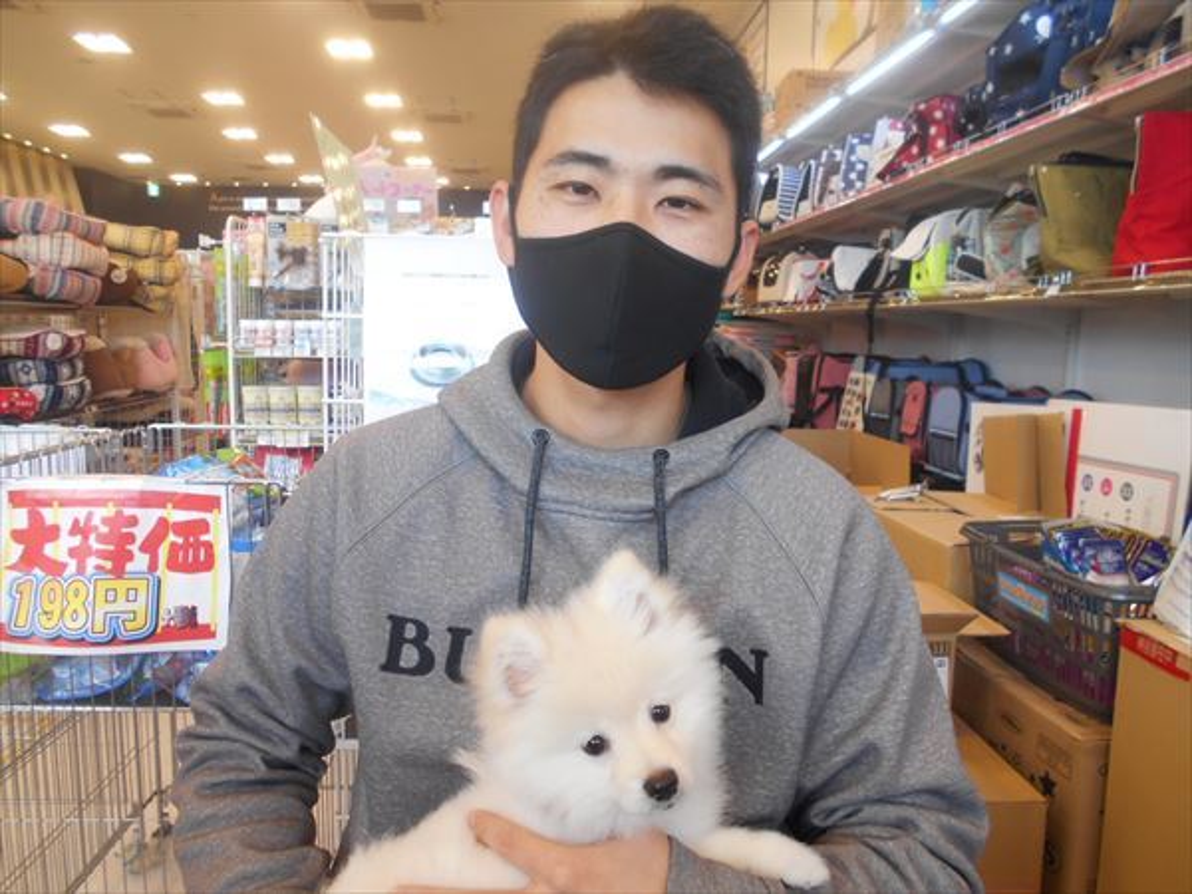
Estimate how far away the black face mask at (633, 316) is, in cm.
56.3
